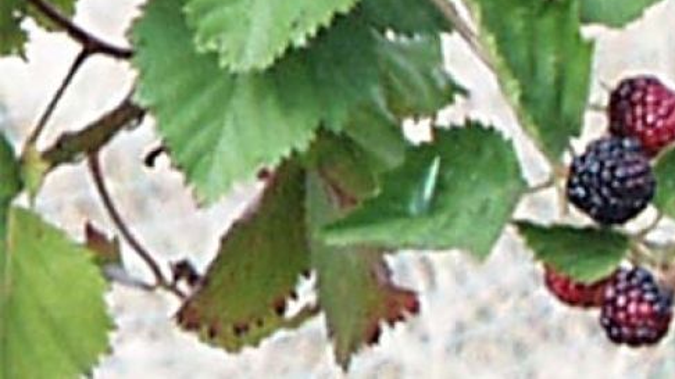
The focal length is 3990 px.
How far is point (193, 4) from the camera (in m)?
0.919
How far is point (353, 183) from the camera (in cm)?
102.2
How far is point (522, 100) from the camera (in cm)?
86.2
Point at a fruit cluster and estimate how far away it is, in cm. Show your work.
Pixel: (629, 195)
Edges: (621, 81), (665, 333)
Size in pixels = √((665 − 621)² + (333 − 81)²) = 256 px
Real size ≈ 5.5 cm
Depth = focal length × real size / size in pixels = 3990 × 5.5 / 256 = 85.7 cm
